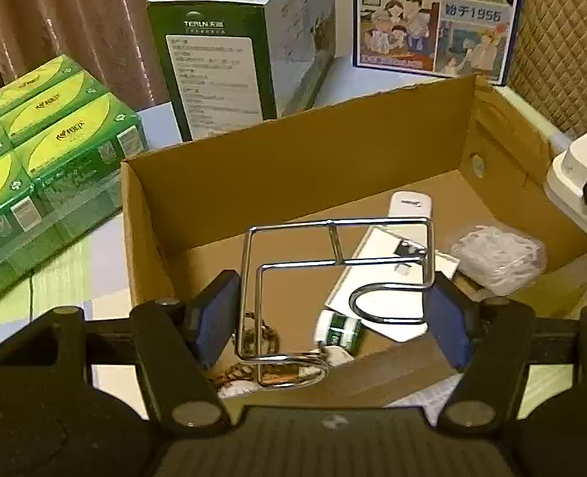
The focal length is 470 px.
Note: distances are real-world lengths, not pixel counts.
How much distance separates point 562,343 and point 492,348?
2.0 centimetres

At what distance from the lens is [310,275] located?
0.431 metres

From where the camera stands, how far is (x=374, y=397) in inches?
12.43

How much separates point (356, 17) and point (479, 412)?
61.2 cm

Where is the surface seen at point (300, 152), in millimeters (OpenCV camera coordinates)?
(6, -75, 405)

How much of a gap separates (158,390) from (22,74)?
4.609 ft

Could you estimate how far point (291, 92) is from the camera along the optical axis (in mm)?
491

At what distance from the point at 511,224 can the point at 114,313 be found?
1.288 feet

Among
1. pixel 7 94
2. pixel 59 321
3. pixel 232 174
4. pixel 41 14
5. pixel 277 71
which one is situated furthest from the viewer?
pixel 41 14

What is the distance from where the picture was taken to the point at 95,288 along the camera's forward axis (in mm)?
438

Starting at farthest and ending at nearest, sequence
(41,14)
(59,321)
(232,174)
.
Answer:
(41,14), (232,174), (59,321)

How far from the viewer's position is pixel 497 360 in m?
0.077

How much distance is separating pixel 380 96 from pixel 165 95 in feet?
4.146

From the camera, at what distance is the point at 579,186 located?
189 millimetres

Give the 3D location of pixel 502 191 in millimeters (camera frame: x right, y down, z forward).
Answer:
(204, -42, 425)

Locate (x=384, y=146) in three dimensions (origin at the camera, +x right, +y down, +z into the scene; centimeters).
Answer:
(8.7, -8.6, 43.2)

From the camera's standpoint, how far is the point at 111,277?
0.445 m

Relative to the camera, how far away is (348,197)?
47.3 centimetres

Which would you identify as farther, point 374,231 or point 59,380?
point 374,231

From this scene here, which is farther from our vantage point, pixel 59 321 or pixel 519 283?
pixel 519 283

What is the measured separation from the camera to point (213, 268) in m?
0.444

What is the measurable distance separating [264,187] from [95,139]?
178 mm

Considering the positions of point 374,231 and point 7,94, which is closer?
point 374,231
